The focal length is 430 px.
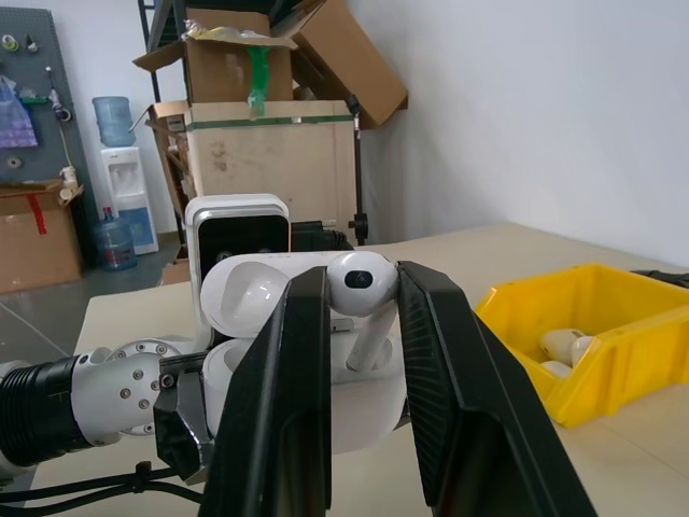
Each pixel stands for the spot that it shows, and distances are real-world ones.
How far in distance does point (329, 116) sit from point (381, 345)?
1017mm

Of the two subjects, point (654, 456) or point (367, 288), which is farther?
point (654, 456)

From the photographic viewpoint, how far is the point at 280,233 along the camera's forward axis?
0.658 ft

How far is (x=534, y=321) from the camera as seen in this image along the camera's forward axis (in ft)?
1.436

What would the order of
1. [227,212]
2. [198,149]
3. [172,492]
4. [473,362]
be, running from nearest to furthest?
[473,362]
[227,212]
[172,492]
[198,149]

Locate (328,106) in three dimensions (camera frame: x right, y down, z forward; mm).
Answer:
(-20, -374, 1044)

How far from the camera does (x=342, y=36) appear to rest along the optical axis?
1.005 m

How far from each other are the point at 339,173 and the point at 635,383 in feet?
2.831

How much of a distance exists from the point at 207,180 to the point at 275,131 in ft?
0.649

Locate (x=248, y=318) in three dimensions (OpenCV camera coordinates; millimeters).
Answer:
(-27, 18, 131)

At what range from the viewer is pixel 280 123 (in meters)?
1.019

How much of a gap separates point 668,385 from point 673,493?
0.112 meters

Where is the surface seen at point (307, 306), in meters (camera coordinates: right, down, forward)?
(-0.005, 0.008, 0.074)

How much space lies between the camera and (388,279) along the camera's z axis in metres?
0.097

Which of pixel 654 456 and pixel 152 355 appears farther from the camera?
pixel 654 456

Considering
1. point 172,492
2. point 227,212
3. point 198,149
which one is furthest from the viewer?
point 198,149

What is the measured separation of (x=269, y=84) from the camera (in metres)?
1.004

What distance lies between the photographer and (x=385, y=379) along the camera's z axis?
112 mm

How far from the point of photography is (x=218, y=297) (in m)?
0.135

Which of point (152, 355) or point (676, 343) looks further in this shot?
point (676, 343)

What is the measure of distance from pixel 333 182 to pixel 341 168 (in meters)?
0.042

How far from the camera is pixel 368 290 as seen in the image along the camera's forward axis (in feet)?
0.316
